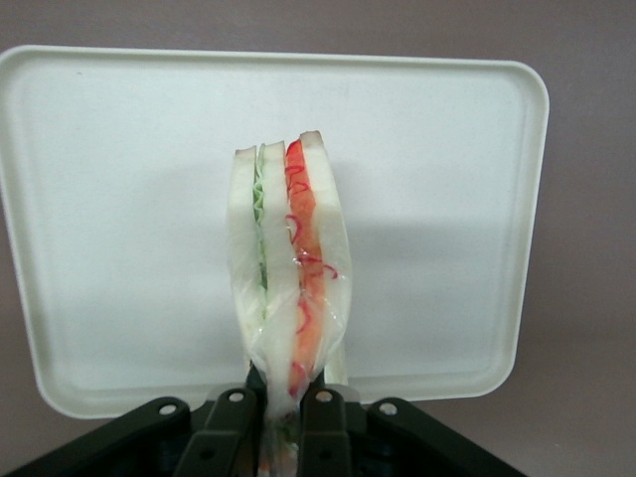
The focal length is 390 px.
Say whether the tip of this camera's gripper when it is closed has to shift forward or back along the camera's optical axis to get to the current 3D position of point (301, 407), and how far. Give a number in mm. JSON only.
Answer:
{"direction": "back", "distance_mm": 41}

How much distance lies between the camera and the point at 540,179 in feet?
0.980

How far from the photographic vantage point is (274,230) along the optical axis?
0.162m

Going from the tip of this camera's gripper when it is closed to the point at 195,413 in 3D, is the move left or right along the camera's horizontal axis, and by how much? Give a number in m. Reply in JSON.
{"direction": "left", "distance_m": 0.026}

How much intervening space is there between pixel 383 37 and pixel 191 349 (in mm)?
271

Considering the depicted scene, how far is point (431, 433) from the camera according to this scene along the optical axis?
9.8 cm

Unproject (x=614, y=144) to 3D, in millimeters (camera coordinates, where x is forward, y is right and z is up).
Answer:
(300, 230, 78)

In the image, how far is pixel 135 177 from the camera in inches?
10.63

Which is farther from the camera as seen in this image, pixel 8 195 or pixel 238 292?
pixel 8 195

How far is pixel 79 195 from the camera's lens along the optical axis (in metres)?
0.269

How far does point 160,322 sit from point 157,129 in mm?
143

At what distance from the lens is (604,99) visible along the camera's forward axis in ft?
0.954

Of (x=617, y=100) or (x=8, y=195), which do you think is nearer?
(x=8, y=195)

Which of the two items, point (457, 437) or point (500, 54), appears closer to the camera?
point (457, 437)

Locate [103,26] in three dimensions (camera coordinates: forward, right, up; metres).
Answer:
(0.249, -0.141, 0.142)

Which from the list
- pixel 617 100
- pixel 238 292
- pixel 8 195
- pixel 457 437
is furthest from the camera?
pixel 617 100

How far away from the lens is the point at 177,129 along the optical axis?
266 mm

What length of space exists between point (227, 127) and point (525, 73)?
217 millimetres

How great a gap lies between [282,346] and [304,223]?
5.2 centimetres

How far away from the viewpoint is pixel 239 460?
9.0 cm

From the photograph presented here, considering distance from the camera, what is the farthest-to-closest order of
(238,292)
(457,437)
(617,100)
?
(617,100), (238,292), (457,437)

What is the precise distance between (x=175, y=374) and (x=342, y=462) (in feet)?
0.852

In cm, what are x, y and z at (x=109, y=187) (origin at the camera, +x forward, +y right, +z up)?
(27.0, -14.8, 4.0)

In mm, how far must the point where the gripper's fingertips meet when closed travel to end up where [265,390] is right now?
37

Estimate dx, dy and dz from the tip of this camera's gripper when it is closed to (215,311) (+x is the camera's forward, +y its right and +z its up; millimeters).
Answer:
(135, -70, 0)

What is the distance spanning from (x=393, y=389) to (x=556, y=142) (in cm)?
23.7

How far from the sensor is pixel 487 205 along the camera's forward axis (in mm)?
300
